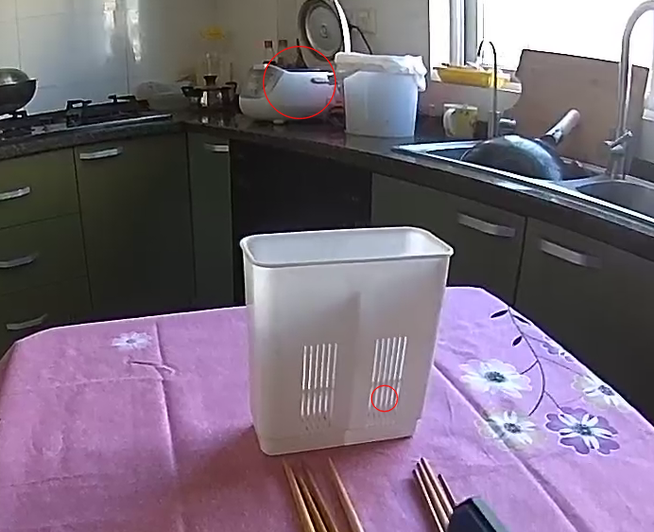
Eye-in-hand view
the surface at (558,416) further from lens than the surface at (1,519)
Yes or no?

Yes.

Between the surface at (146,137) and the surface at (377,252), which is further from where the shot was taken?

surface at (146,137)

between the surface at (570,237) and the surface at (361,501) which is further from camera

surface at (570,237)

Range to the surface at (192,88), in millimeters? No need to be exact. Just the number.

2131

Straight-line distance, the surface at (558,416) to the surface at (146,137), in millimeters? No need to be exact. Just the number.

1661

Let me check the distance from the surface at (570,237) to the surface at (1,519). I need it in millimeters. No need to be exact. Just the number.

903

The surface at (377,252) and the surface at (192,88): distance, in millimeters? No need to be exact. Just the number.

1890

